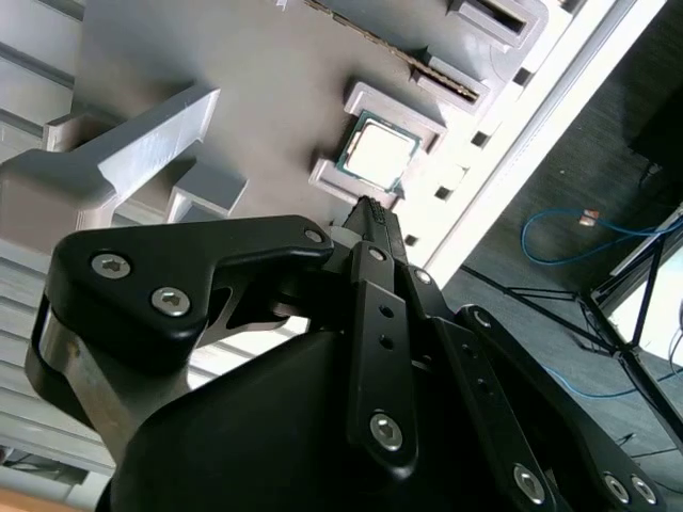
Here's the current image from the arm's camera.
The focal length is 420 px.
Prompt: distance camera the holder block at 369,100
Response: About 22.8 cm from the camera.

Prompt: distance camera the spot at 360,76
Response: About 23.2 cm from the camera.

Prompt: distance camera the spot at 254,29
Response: About 22.2 cm from the camera.

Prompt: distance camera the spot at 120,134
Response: About 15.7 cm from the camera.

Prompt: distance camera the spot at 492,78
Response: About 22.9 cm from the camera.

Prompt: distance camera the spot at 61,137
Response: About 22.4 cm from the camera.

